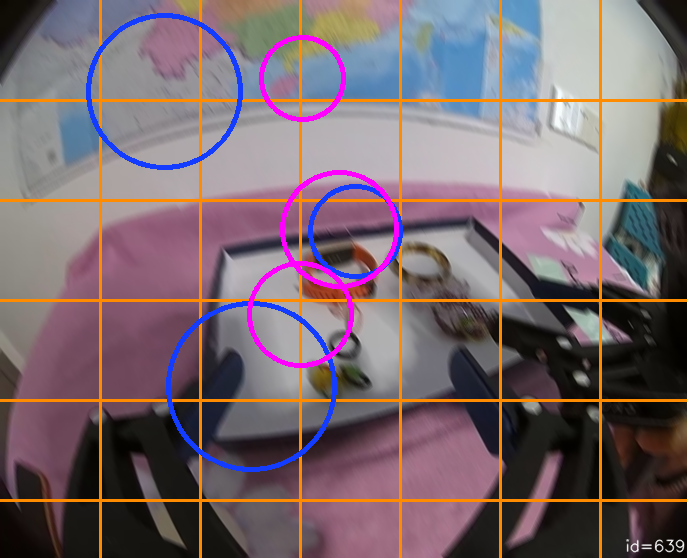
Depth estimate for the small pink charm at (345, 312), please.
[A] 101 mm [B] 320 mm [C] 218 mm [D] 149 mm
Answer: C
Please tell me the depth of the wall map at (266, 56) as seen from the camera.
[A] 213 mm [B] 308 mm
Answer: A
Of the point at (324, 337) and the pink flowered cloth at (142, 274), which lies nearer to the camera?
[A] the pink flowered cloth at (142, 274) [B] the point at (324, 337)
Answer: B
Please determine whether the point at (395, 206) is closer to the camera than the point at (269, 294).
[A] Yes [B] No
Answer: B
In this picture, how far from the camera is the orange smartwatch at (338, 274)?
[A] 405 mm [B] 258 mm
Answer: B
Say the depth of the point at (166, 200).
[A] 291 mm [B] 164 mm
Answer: A
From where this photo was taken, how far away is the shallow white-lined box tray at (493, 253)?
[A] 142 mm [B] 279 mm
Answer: B
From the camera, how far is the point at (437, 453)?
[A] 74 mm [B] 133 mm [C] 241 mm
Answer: B
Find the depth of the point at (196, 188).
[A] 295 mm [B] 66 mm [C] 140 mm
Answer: A
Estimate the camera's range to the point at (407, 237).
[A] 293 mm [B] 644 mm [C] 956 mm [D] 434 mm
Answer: A
